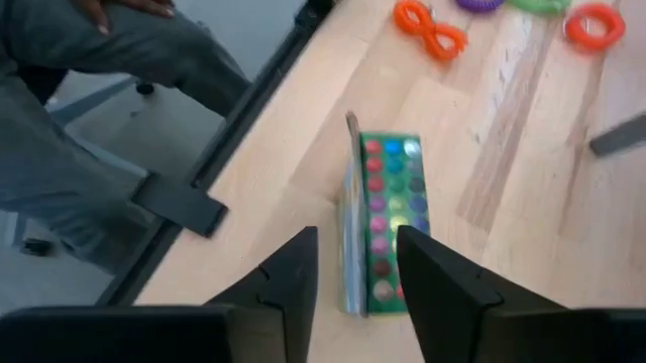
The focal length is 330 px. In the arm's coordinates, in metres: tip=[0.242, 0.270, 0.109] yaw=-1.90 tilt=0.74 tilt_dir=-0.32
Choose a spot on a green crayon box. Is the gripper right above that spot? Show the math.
Green crayon box: pixel (389, 232)
Going straight down, the gripper lands at: (352, 247)
Error right in the picture ≈ 0.014 m
Error up in the picture ≈ 0.006 m
Picture right, in the arm's axes = (cos(yaw), sin(yaw)) = (cos(-1.90), sin(-1.90)) = (-0.323, -0.946)
Picture up, in the arm's axes = (-sin(yaw), cos(yaw)) = (0.946, -0.323)
Move = error right * picture right + error up * picture up = 0.014 * (-0.323, -0.946) + 0.006 * (0.946, -0.323) = (0.001, -0.015) m
Target = tip + move = (0.242, 0.270) + (0.001, -0.015) = (0.243, 0.255) m
Length of the move = sqrt(0.001^2 + (-0.015)^2) = 0.015 m
Lined up (within 0.02 m)? 0.015 < 0.02, so yes
